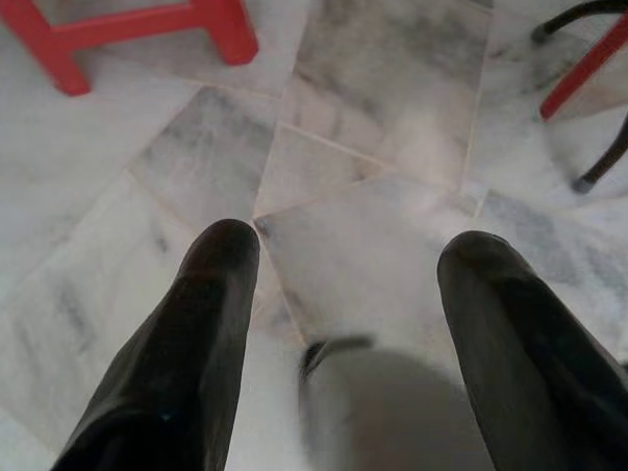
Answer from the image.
depth from camera for the spot at pixel (476, 383)
[centimeters] Just the number.
8.4

how far away is the spot at pixel (468, 141) from the camera in this shot
[centimeters] Just the number.
69.7

How far apart are the spot at pixel (488, 214) and the spot at pixel (554, 20) in real space, point to point? [centimeters] Just the number.
34.5

Is the spot at pixel (579, 250) at less than 30 cm from the camera? Write 1 for yes and 0 for no.
0

Judging from the image, how far is the spot at pixel (571, 182) from the spot at pixel (579, 250)? [centimeters] Just the number.
11.1

